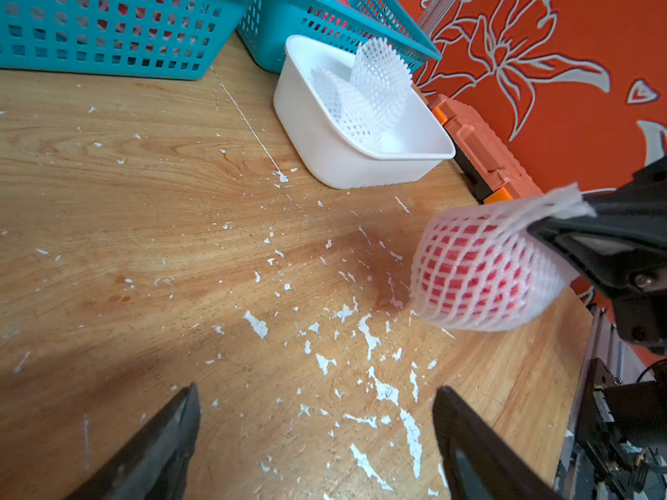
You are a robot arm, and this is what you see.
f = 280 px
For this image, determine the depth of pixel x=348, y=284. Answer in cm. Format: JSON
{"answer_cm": 25.1}
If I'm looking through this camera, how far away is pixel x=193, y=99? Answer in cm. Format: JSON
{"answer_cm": 25.2}
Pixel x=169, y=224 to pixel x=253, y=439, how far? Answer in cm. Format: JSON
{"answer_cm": 13.5}
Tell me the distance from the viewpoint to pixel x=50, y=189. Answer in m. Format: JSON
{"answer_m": 0.153}
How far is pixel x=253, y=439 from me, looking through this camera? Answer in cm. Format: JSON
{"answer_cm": 15.4}
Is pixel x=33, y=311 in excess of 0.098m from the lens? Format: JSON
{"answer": true}
